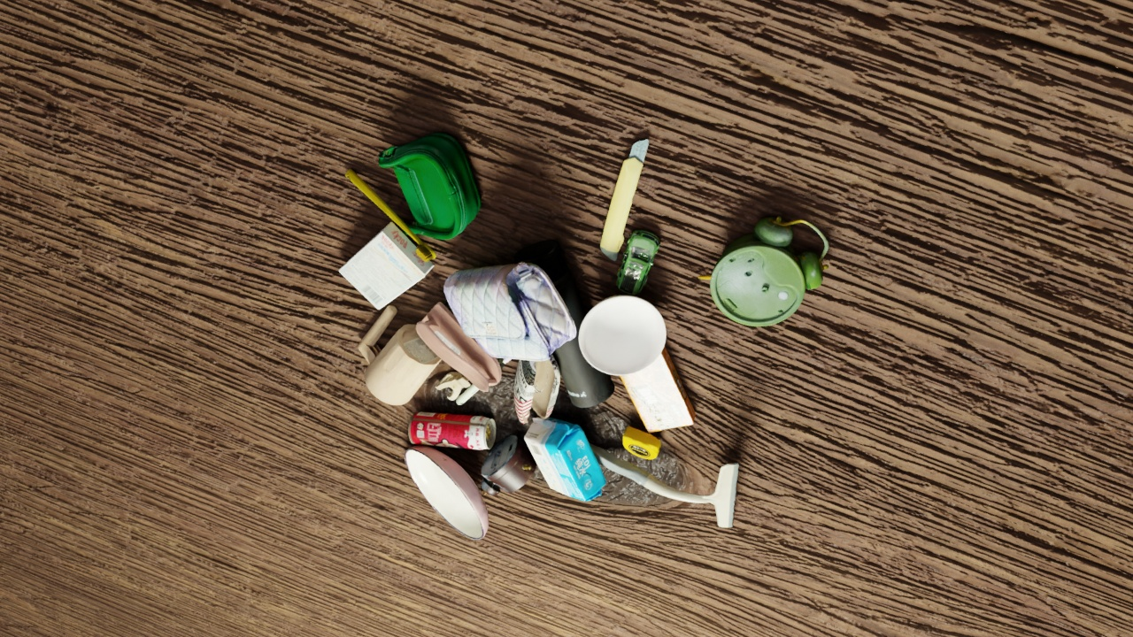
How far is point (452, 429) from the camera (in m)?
1.29
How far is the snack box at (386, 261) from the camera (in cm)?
116.5
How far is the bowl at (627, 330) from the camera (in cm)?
111.6
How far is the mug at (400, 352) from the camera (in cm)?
125.0
